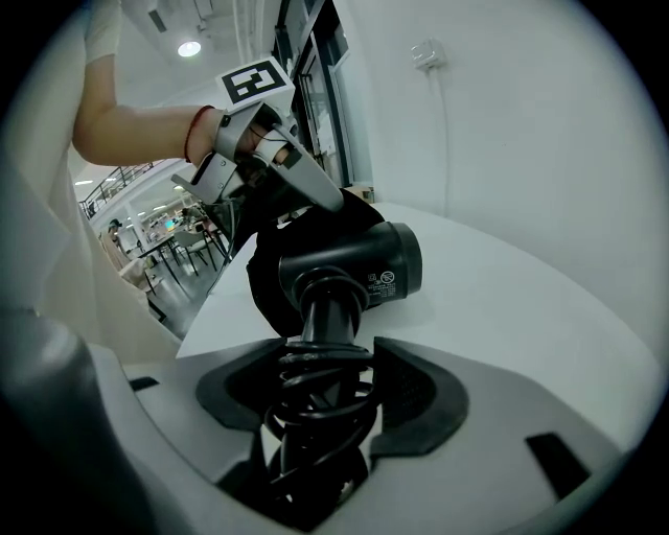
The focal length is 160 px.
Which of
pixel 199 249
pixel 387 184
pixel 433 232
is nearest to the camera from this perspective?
pixel 433 232

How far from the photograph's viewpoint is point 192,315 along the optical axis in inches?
57.60

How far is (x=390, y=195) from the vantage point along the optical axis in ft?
2.12

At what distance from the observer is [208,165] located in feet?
0.38

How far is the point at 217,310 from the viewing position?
0.23 metres

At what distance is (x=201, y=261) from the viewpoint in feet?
8.84

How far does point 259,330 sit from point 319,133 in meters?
2.54

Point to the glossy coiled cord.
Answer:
[314, 401]

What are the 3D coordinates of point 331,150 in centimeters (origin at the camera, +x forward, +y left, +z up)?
(172.5, -0.7, 142.3)

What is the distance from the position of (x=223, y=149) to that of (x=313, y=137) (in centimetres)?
261.2

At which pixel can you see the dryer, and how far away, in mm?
[362, 268], 133 mm

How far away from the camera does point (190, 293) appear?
185.2 centimetres

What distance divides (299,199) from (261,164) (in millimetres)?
53

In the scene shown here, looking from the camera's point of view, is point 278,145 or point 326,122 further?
point 326,122

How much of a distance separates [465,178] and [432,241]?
251mm

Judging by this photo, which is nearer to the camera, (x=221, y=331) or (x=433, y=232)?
(x=221, y=331)

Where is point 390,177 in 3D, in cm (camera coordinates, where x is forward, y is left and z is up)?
(60.1, -25.2, 37.5)

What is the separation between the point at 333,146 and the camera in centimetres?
161.1

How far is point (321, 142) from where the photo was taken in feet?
6.28
